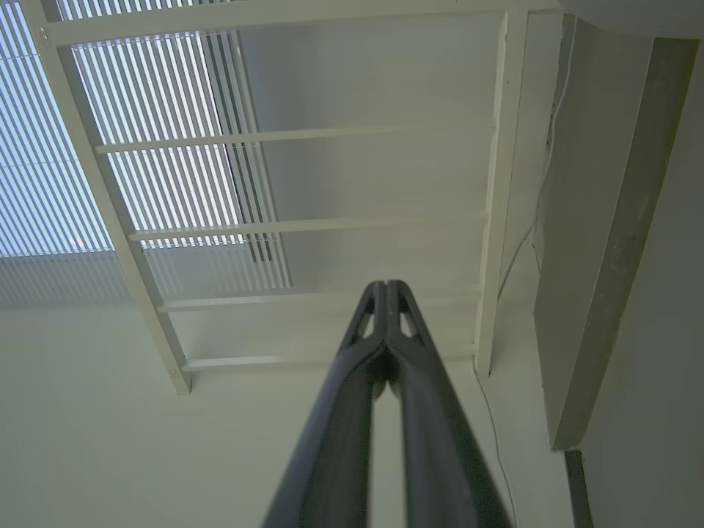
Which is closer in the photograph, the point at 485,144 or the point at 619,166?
the point at 619,166

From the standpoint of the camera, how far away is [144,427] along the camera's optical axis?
101.7cm

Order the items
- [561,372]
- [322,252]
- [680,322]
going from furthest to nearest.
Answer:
[322,252]
[561,372]
[680,322]

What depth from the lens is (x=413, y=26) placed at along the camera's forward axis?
0.796m

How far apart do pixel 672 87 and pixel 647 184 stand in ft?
0.491

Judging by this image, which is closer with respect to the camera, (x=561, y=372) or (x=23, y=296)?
(x=561, y=372)

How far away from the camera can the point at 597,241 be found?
0.644 metres

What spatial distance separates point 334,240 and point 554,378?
26.87 inches

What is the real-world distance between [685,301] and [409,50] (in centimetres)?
74.7

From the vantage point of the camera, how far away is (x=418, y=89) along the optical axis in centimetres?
86.0

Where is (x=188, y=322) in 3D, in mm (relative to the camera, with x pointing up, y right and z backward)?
(-172, -475, -1073)

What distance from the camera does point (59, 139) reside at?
0.972 m

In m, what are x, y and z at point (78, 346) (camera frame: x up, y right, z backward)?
(-0.255, -0.840, -1.131)

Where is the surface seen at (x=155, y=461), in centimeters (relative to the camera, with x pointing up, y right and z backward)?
(-53.2, -52.6, -97.7)

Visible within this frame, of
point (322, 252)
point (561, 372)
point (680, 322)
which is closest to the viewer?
point (680, 322)

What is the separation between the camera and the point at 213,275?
1108mm

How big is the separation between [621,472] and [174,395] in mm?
1128

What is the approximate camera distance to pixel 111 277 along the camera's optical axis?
3.819 feet

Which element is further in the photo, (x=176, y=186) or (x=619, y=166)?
(x=176, y=186)

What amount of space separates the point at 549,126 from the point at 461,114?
0.686ft

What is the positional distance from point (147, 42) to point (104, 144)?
0.224 m

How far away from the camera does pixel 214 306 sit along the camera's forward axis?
918 mm

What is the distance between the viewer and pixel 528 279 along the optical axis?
3.248ft
